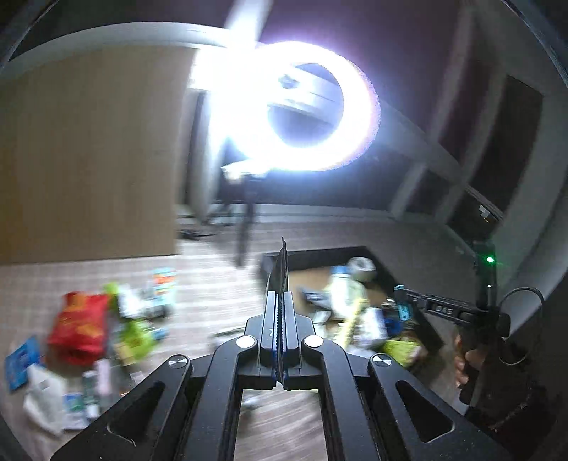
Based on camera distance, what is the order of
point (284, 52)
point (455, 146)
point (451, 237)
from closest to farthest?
point (284, 52)
point (455, 146)
point (451, 237)

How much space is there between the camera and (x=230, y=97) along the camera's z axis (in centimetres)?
34.1

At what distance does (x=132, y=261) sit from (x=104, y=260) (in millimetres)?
67

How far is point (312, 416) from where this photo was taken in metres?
0.244

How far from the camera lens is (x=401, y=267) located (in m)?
0.650

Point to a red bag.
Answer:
(80, 329)

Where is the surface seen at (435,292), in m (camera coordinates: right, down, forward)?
(0.526, 0.180, 0.597)

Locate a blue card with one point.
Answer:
(21, 358)

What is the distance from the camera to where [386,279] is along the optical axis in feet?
1.684

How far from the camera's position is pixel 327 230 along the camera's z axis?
2.256 feet

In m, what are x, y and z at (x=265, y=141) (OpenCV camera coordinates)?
(-0.030, -0.186, 0.382)

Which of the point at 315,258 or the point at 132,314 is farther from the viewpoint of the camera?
the point at 315,258

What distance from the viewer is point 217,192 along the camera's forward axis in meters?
0.543

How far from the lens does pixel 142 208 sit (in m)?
0.342

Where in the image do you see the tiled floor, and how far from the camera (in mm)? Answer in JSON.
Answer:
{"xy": [212, 277], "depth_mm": 409}

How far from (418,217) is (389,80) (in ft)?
2.933

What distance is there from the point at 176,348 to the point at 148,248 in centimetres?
21.2

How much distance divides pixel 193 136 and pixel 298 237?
37.9cm

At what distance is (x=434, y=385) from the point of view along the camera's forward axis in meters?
0.310

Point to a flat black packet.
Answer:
(279, 269)

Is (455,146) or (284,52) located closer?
(284,52)
